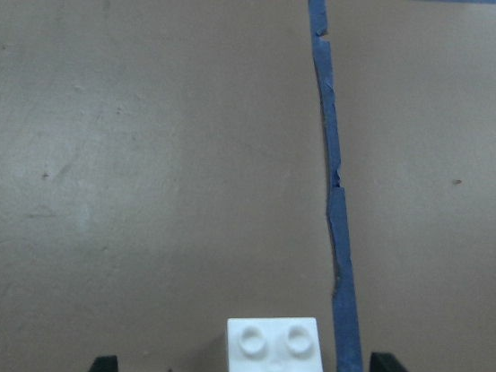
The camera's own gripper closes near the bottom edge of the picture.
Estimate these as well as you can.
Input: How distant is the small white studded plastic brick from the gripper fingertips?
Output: About 2.4cm
